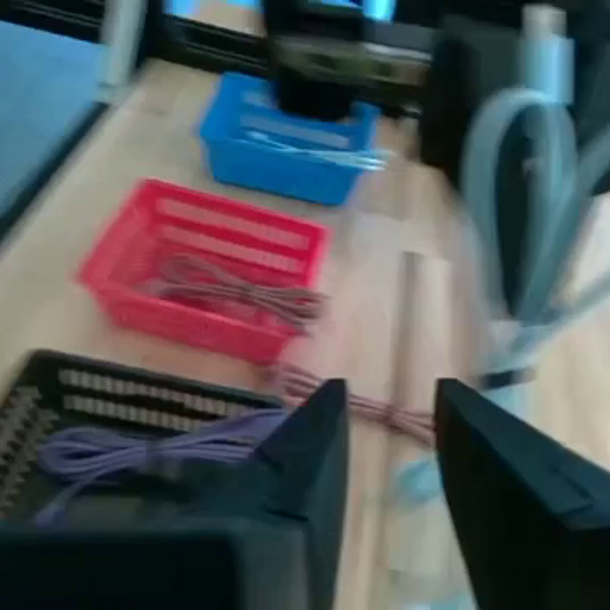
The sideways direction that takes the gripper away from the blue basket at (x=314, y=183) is right.
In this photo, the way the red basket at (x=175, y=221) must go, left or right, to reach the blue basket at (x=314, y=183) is right.
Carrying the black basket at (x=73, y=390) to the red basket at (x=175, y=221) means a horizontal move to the right in the frame.
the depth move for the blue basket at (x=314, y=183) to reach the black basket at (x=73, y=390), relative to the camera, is closer
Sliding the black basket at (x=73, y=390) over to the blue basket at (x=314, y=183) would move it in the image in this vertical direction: up.
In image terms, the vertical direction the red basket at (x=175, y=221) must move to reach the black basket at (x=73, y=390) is down.
